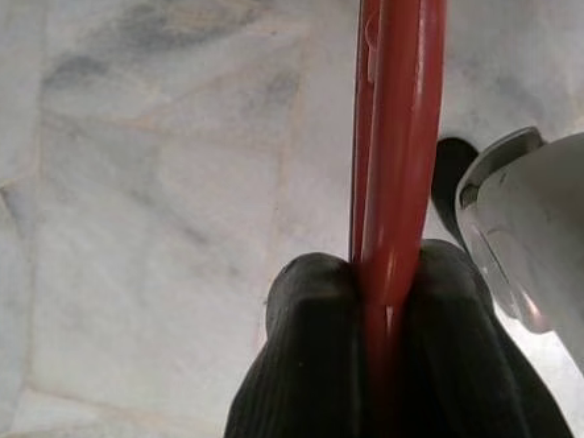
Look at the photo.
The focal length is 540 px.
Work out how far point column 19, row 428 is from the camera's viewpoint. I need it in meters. 0.761
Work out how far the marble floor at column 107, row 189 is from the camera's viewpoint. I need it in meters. 0.686
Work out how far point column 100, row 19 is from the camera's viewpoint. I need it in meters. 0.659
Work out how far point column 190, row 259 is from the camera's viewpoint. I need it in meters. 0.681
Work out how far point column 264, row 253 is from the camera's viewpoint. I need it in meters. 0.660
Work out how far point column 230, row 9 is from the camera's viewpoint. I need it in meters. 0.622
